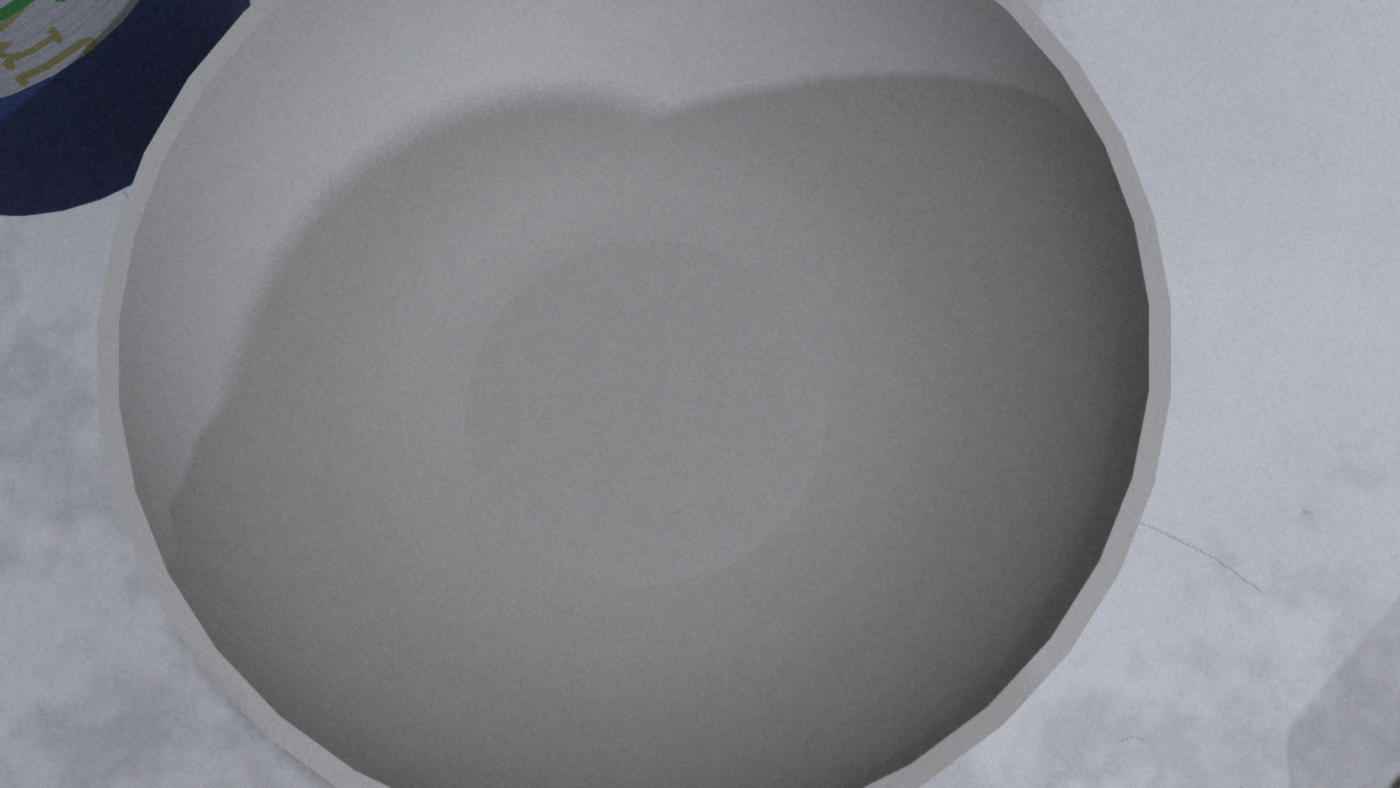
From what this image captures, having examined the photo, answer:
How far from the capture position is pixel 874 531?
0.927 feet

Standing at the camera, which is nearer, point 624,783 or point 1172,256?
point 624,783

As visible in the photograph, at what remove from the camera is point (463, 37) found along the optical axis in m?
0.287

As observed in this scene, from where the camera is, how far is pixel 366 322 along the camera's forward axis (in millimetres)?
290

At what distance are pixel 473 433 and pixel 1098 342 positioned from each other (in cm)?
10.0

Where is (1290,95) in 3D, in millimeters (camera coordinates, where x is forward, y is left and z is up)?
(310, -102, 52)

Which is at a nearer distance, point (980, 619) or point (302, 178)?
point (980, 619)

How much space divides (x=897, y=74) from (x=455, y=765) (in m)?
0.126

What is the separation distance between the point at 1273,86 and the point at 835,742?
0.467ft

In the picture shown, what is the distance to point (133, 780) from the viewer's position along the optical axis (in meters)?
0.279

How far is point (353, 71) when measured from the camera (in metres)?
0.281

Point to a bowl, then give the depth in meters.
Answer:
[633,383], 0.292 meters

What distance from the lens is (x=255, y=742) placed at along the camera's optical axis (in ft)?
0.919

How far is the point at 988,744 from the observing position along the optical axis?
0.914 ft

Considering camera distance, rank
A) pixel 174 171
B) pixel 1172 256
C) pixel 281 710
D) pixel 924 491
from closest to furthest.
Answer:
pixel 281 710 < pixel 174 171 < pixel 924 491 < pixel 1172 256

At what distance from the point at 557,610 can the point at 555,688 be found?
1.4 cm

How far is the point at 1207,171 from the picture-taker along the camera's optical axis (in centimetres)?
30.6

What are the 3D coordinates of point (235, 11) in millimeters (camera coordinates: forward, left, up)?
(309, 80, 66)
